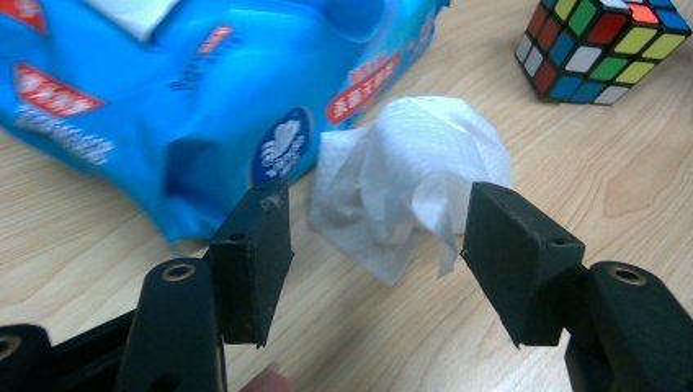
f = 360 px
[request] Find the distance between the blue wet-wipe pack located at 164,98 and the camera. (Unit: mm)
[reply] 101
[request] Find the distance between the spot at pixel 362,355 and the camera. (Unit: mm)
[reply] 130
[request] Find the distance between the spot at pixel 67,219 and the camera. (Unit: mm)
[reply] 145
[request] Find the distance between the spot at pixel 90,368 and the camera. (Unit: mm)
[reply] 62
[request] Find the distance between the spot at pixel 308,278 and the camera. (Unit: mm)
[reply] 144
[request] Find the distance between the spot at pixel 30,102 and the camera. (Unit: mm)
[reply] 115
